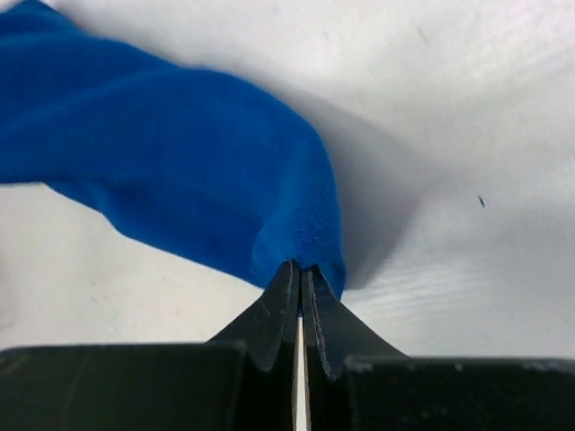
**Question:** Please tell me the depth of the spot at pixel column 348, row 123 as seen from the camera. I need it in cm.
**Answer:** Roughly 20.8 centimeters

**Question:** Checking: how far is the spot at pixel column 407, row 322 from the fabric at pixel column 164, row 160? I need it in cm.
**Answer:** Roughly 15.1 centimeters

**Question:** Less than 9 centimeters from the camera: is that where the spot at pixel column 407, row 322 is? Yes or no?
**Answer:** No

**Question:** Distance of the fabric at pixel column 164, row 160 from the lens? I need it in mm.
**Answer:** Roughly 228 millimeters

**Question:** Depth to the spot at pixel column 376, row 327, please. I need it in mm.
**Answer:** Roughly 225 millimeters

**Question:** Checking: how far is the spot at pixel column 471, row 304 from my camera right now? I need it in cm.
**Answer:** Roughly 19.6 centimeters

